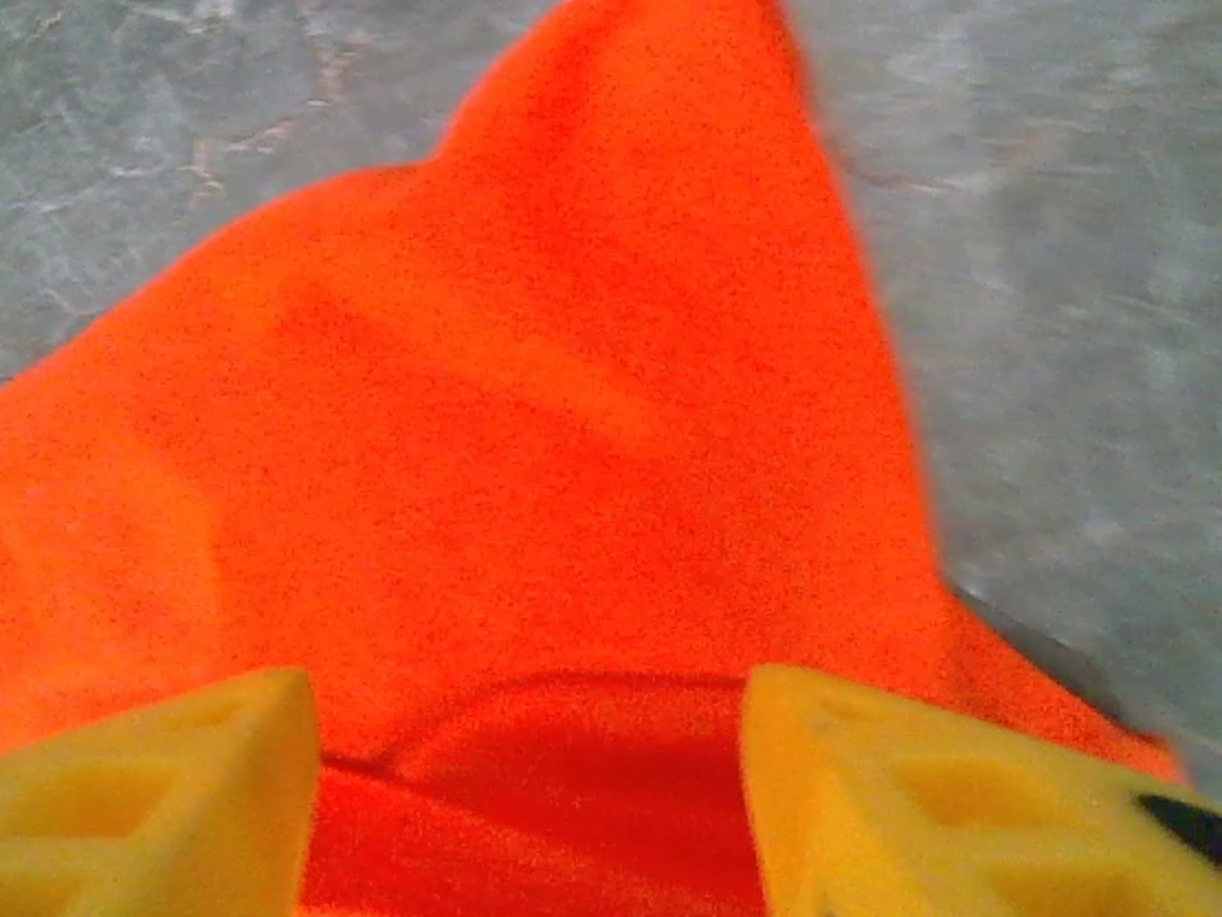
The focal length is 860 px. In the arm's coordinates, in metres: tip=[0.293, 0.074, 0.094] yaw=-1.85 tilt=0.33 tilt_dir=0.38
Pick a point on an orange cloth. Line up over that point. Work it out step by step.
Orange cloth: at (510, 432)
Where the gripper would land: (597, 522)
Error right in the image ≈ -0.017 m
Error up in the image ≈ 0.013 m
Image right, in the arm's axes = (cos(yaw), sin(yaw)) = (cos(-1.85), sin(-1.85)) = (-0.276, -0.961)
Image up, in the arm's axes = (-sin(yaw), cos(yaw)) = (0.961, -0.276)
Move = error right · image right + error up · image up = -0.017 · (-0.276, -0.961) + 0.013 · (0.961, -0.276) = (0.017, 0.013) m
Target = tip + move = (0.293, 0.074) + (0.017, 0.013) = (0.310, 0.087) m
Distance to move = √(0.017² + 0.013²) = 0.021 m
Lined up to begin with (within 0.02 m)? 0.021 ≥ 0.02, so no
